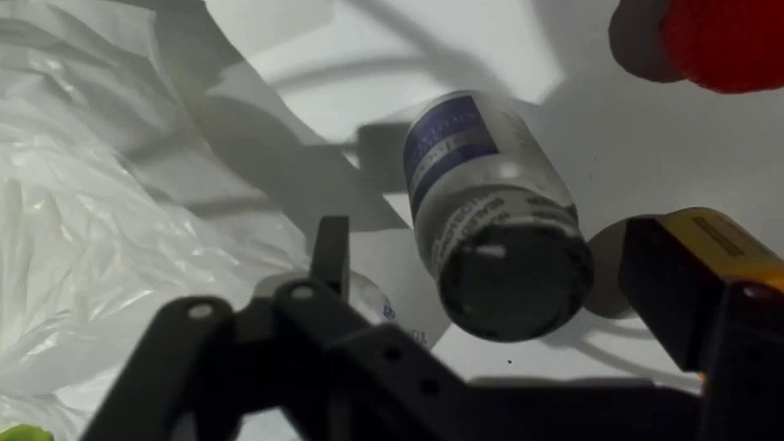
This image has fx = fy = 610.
Would you mind estimating how wide the bottle is (millimeters)?
Answer:
45
From this vantage point, how far off is the bottle (millimeters)?
Answer:
168
